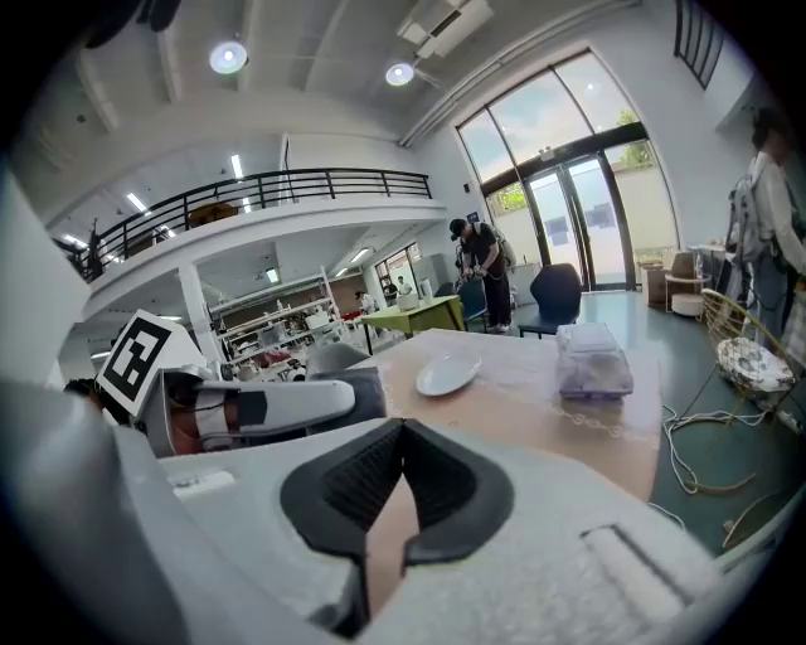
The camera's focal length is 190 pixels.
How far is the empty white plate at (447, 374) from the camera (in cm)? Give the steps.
Real size: about 13.4 cm
Edge pixels: (416, 382), (480, 366)
Size in pixels = sqrt((480 - 416)^2 + (382 - 366)^2) = 66 px
Depth = focal length * real size / size in pixels = 190 * 13.4 / 66 = 38.6 cm
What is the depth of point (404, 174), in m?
3.852
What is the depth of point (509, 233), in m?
3.616
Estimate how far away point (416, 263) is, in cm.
515.0
